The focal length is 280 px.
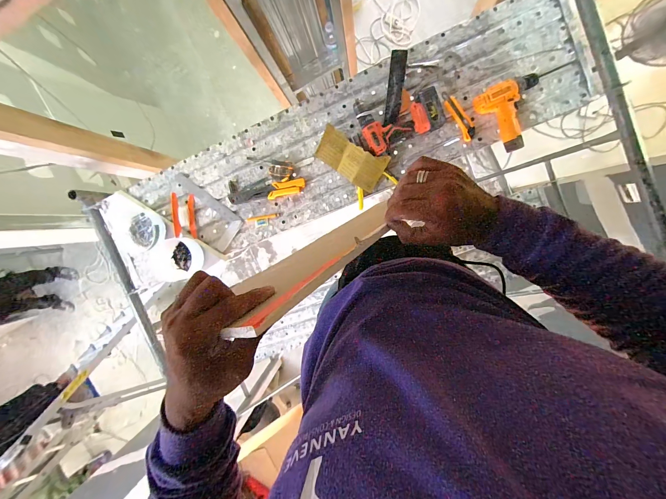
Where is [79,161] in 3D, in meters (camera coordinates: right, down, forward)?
(-0.976, -0.338, 1.085)

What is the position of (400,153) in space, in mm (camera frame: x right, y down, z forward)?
(228, -328, 957)

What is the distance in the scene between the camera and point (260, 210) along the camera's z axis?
1.040m

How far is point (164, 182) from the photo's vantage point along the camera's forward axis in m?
1.072

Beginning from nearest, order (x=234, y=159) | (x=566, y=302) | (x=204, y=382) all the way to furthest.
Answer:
(x=204, y=382)
(x=566, y=302)
(x=234, y=159)

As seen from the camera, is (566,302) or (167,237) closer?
(566,302)

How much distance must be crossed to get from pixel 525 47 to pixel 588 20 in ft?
0.666

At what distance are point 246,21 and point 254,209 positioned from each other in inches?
23.33

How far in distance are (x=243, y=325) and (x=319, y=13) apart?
4.299 feet

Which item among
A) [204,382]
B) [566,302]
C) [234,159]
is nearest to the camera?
[204,382]

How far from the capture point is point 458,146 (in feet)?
3.053

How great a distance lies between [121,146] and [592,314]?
1.665 metres

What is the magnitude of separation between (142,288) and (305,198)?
0.790 meters

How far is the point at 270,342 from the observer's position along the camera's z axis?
5.123 ft

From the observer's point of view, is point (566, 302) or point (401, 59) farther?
point (401, 59)

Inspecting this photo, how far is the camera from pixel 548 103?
90.4 cm

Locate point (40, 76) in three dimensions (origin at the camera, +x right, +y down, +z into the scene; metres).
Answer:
(-1.766, -1.043, 1.701)

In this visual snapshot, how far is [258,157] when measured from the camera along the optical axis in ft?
3.315

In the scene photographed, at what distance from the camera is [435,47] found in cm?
90.8

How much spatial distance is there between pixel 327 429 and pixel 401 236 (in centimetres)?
22.8

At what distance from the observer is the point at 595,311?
1.005ft

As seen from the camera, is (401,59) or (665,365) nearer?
(665,365)

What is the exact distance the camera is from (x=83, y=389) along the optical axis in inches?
80.99
